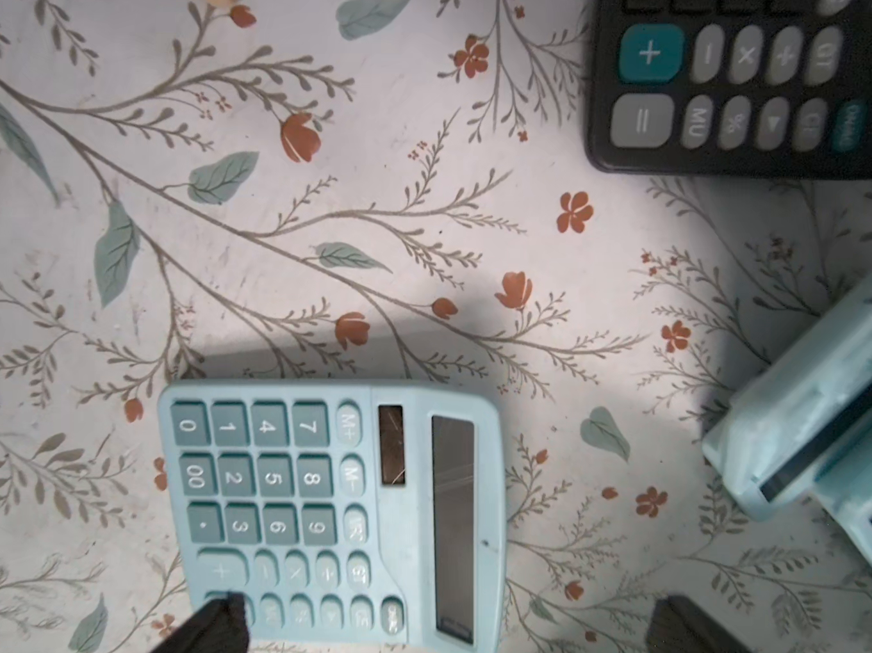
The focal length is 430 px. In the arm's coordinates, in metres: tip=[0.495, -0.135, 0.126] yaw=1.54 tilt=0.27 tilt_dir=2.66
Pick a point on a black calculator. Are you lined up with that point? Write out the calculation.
Black calculator: at (744, 83)
Where the gripper would land: (418, 462)
Gap right in the image ≈ 0.123 m
Gap up in the image ≈ 0.134 m
Image right, in the arm's axes = (cos(yaw), sin(yaw)) = (cos(1.54), sin(1.54)) = (0.031, 1.000)
Image up, in the arm's axes = (-sin(yaw), cos(yaw)) = (-1.000, 0.031)
Move = gap right × image right + gap up × image up = 0.123 × (0.031, 1.000) + 0.134 × (-1.000, 0.031) = (-0.130, 0.127) m
Target = tip + move = (0.495, -0.135) + (-0.130, 0.127) = (0.365, -0.008) m
Distance to move = √((-0.130)² + 0.127²) = 0.182 m
Lined up (within 0.02 m)? 0.182 ≥ 0.02, so no
